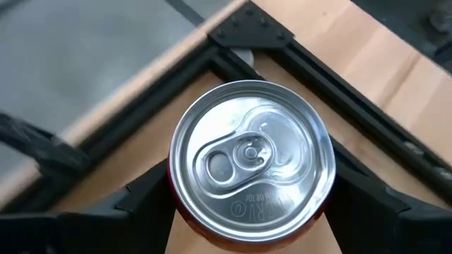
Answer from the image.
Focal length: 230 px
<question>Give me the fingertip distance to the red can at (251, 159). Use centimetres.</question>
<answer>The straight-line distance between the gripper tips and the red can at (251, 159) is 2.8 cm.</answer>
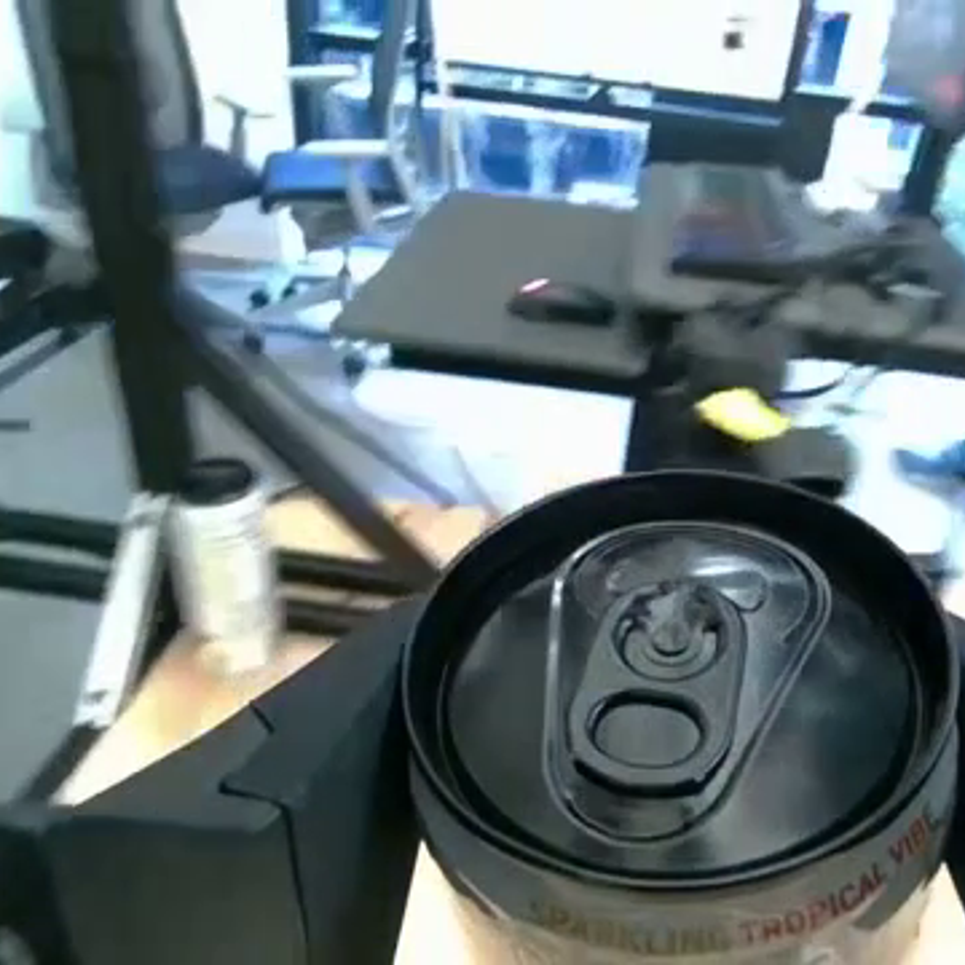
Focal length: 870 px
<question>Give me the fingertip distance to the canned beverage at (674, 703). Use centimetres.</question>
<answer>The straight-line distance between the gripper tips and the canned beverage at (674, 703) is 2.5 cm.</answer>
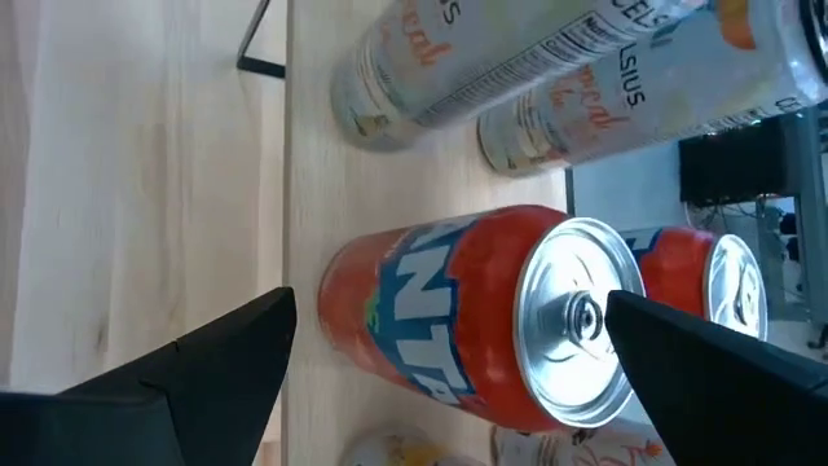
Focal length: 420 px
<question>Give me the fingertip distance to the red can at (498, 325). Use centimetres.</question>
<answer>The straight-line distance between the gripper tips and the red can at (498, 325) is 1.2 cm.</answer>
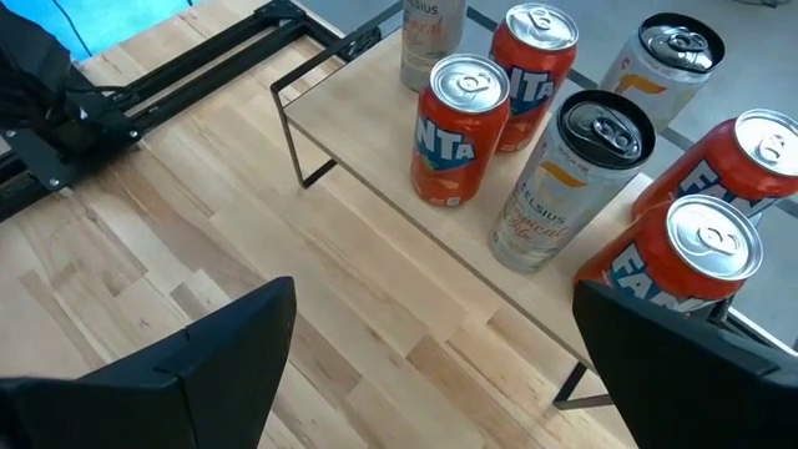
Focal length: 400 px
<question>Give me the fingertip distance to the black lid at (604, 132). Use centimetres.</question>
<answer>The straight-line distance between the gripper tips and the black lid at (604, 132) is 16.1 cm.</answer>
